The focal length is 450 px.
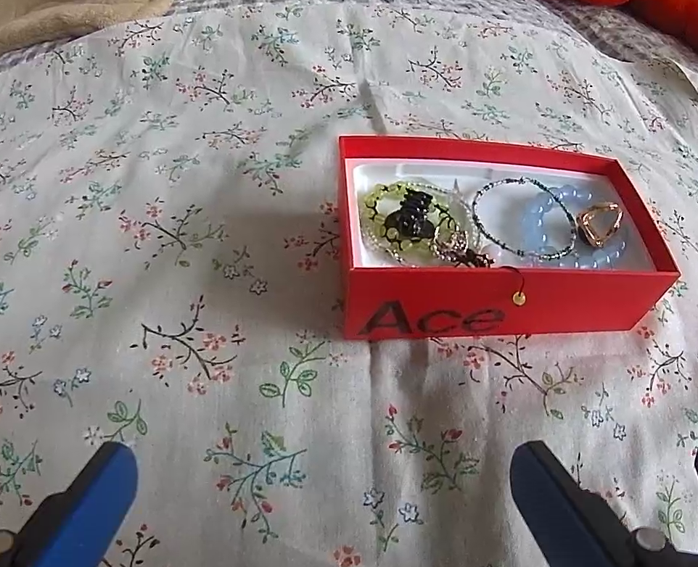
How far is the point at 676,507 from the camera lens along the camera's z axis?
6.46 inches

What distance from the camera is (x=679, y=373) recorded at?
0.706 ft

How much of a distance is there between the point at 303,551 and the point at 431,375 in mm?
103

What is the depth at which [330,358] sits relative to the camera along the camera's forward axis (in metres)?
0.219

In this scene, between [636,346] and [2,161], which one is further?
[2,161]

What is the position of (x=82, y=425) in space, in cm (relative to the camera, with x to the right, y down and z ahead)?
(-13.1, 6.8, 18.4)

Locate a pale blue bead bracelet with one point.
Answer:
[593,256]

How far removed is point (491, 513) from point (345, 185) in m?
0.163

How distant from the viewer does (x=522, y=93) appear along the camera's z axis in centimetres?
40.2

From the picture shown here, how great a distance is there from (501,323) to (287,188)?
15.4 cm

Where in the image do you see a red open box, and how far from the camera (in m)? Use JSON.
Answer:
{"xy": [506, 311], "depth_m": 0.208}

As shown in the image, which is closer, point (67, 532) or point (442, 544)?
point (67, 532)

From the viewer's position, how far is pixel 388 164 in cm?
23.8

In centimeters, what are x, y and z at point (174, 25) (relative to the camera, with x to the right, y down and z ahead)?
(-17.5, -27.5, 38.6)

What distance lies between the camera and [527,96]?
1.315 ft

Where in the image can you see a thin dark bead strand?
(514,212)

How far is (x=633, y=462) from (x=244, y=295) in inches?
8.96

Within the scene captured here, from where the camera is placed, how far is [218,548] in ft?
0.523

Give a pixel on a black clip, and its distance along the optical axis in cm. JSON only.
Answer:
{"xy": [404, 217], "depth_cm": 20.9}

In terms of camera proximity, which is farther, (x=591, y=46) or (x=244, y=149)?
(x=591, y=46)

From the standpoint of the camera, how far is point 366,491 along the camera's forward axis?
0.182 meters
